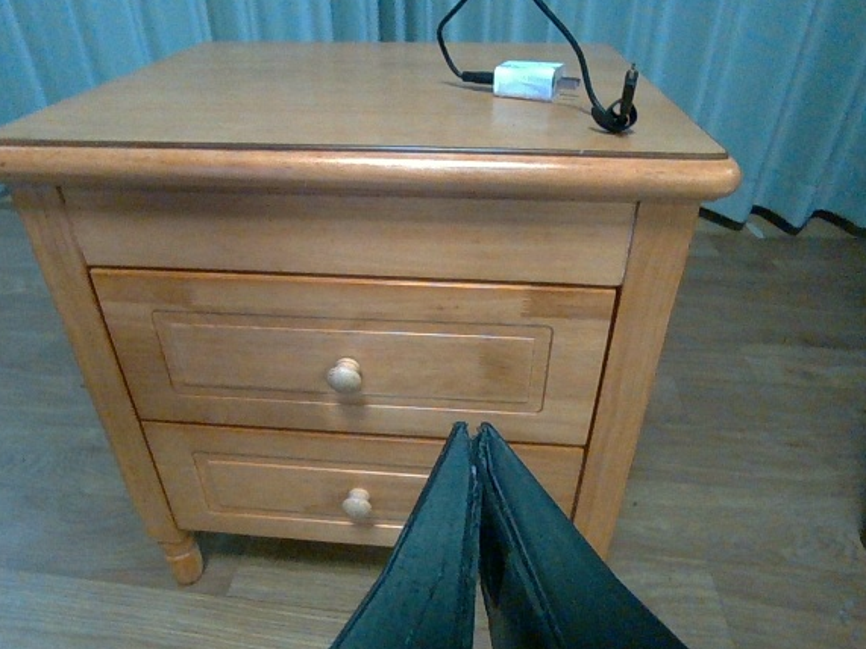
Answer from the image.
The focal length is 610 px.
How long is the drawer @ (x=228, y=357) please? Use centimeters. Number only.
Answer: 36.9
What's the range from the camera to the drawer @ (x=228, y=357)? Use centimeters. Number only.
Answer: 46.3
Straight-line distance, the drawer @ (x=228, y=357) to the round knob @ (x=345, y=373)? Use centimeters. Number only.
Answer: 9.6
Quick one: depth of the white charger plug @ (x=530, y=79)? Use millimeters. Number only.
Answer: 455
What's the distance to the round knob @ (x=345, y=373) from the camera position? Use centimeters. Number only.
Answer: 43.7
